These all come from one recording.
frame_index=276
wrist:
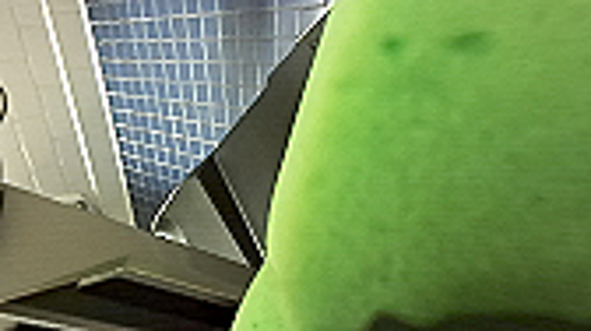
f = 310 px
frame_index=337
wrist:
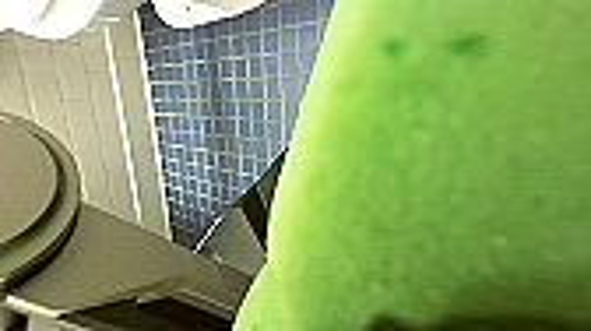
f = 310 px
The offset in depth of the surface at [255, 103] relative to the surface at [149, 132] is -31.1 cm.
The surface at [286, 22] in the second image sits 68.8 cm from the camera.
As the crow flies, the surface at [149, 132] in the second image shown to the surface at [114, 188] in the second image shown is 23.0 cm.
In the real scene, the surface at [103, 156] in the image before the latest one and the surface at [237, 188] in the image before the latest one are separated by 81.9 cm, point to point.
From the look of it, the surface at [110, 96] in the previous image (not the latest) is 102.3 cm from the camera.
